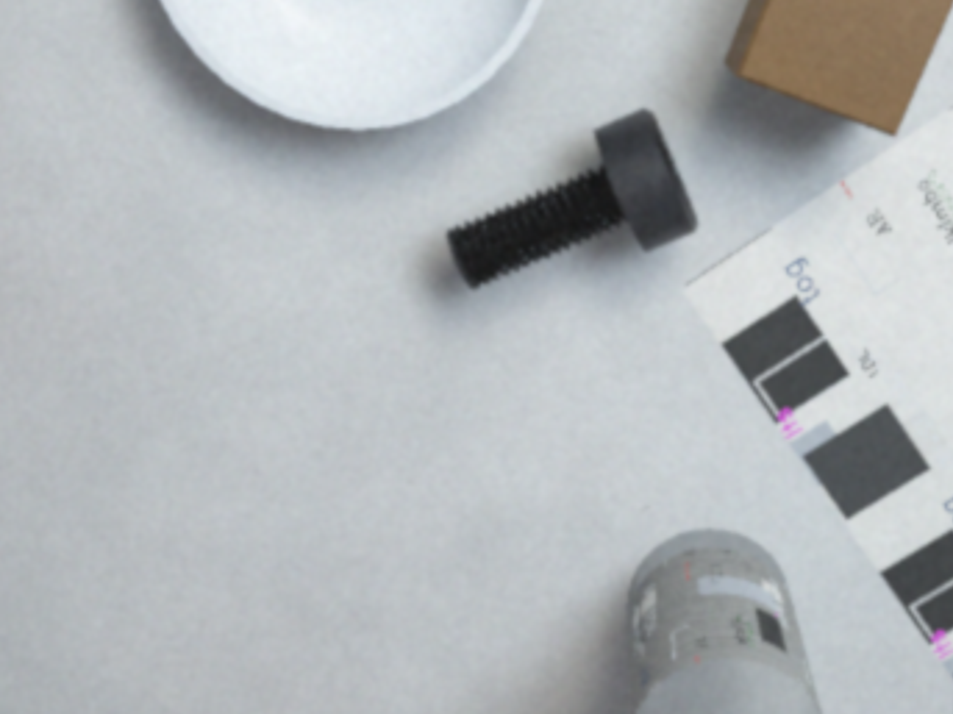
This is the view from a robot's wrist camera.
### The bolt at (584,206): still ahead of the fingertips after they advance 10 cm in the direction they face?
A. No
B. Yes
B.

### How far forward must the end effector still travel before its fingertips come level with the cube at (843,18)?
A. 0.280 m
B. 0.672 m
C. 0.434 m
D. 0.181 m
A.

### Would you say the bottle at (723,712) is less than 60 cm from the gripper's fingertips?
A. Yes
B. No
A.

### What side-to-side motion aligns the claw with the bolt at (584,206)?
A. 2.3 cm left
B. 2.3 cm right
B.

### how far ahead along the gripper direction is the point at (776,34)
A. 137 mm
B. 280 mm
B.

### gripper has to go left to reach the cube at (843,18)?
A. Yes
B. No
B.

